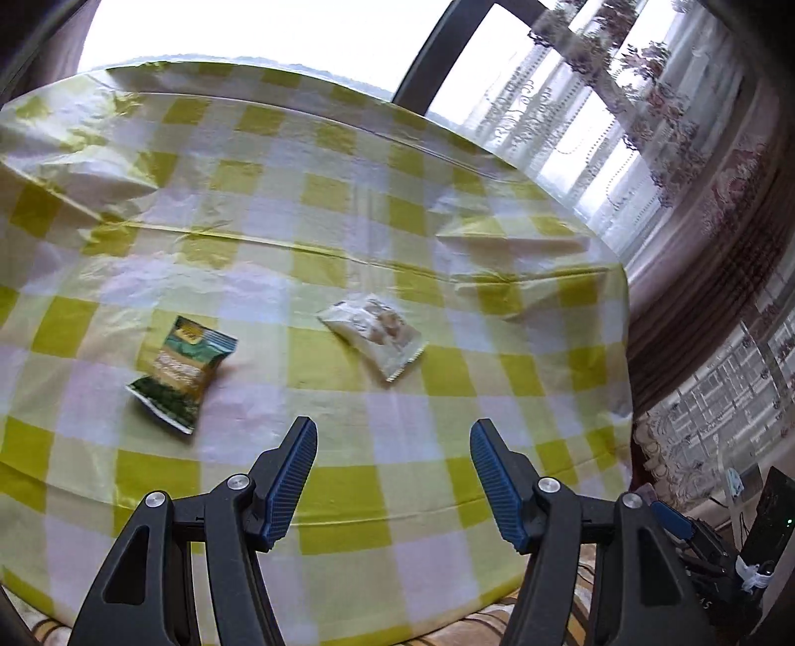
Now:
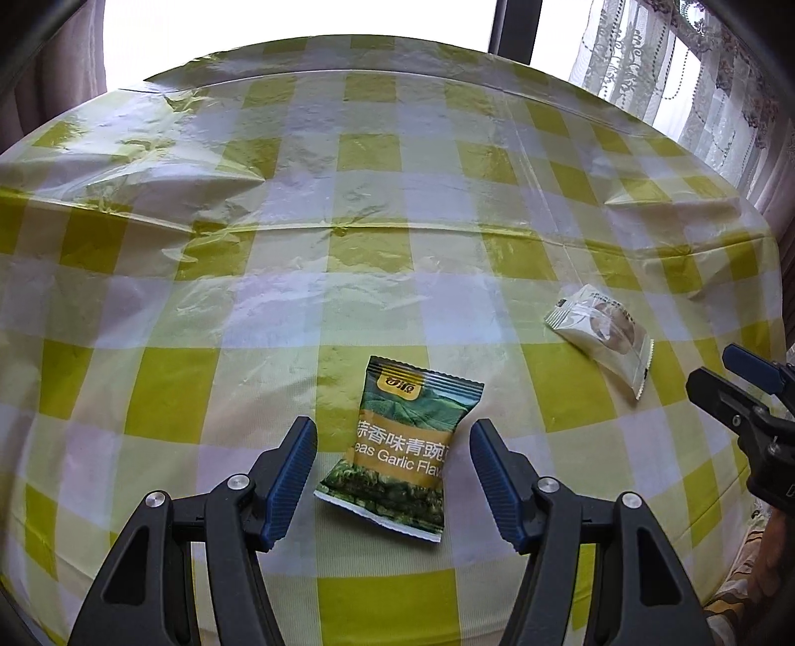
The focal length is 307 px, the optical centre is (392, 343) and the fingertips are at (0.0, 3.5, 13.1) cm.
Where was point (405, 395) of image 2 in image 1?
[190, 340]
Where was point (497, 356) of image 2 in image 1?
[267, 332]
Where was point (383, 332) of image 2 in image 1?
[194, 306]
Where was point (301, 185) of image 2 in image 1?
[180, 197]
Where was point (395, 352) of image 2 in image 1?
[196, 317]
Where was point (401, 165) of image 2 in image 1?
[255, 190]
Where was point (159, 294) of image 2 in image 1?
[70, 261]
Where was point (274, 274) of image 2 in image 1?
[143, 260]
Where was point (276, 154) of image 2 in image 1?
[172, 169]
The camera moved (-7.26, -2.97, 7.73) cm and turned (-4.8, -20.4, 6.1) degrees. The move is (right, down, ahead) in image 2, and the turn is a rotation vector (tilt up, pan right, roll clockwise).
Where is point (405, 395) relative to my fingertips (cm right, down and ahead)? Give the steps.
In image 1: (190, 340)
Lens distortion: too large to triangulate
Depth: about 13.2 cm
Right of the camera = (x - centre x) * depth / focal length = (405 - 392) * 13.2 / 307 = 0.6 cm
Down from the camera = (y - centre y) * depth / focal length = (395 - 343) * 13.2 / 307 = 2.2 cm
From the fingertips = (right, down, depth) - fingertips = (0.6, 2.2, 13.2) - (0.0, 3.5, 13.1) = (0.6, -1.3, 0.1) cm
Is that point where the fingertips would close? maybe
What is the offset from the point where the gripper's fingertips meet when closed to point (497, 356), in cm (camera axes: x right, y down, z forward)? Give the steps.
In image 1: (267, 332)
Lens distortion: too large to triangulate
Depth: about 16.3 cm
Right of the camera: about 5.8 cm
Down from the camera: about 0.7 cm
From the fingertips = (right, down, depth) - fingertips = (5.8, 0.7, 16.3) - (0.0, 3.5, 13.1) = (5.8, -2.8, 3.2) cm
Is that point where the fingertips would close? no
